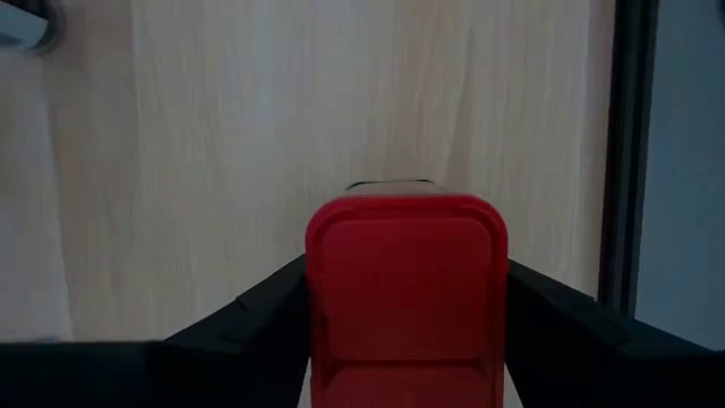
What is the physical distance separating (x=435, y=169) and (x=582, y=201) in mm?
126

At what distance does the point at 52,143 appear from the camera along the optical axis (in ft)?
1.04

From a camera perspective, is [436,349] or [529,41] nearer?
[436,349]

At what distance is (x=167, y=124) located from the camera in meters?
0.31

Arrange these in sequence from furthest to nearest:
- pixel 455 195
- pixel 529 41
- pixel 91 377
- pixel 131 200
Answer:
pixel 131 200 > pixel 529 41 > pixel 455 195 > pixel 91 377

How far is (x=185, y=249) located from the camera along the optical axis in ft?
1.06

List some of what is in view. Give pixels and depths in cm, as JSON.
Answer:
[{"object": "red-topped spice tin", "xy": [404, 296], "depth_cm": 8.4}]

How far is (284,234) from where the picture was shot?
1.041ft

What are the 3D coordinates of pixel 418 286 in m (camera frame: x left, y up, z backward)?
(-0.012, -0.018, -0.083)

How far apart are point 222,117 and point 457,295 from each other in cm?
28.1

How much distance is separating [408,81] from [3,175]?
0.36 m

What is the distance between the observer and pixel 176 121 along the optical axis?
0.31 metres

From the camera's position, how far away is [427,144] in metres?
0.30

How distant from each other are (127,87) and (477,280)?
340 mm

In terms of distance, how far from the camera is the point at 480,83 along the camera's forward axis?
0.977ft

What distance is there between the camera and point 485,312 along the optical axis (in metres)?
0.08

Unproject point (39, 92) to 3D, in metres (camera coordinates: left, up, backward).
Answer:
(0.279, 0.097, -0.312)

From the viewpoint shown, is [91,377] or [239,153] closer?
[91,377]
